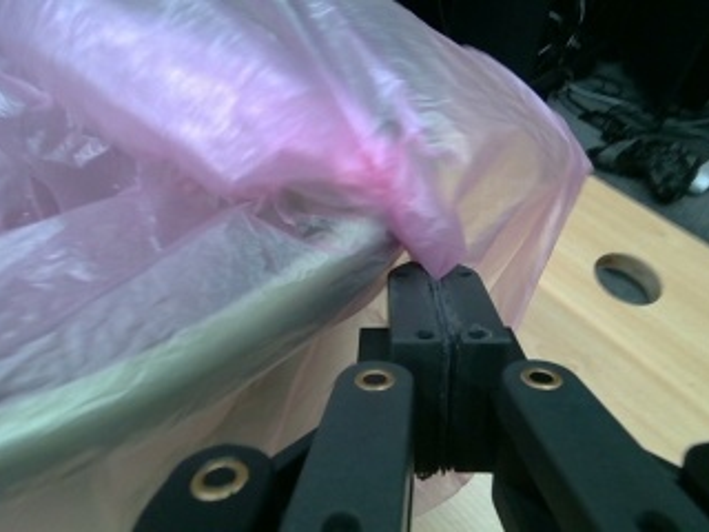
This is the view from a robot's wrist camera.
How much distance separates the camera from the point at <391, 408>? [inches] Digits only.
2.5

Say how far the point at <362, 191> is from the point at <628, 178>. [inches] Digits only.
61.8

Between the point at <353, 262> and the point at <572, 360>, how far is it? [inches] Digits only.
9.3

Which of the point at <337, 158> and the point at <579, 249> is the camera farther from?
point at <579, 249>

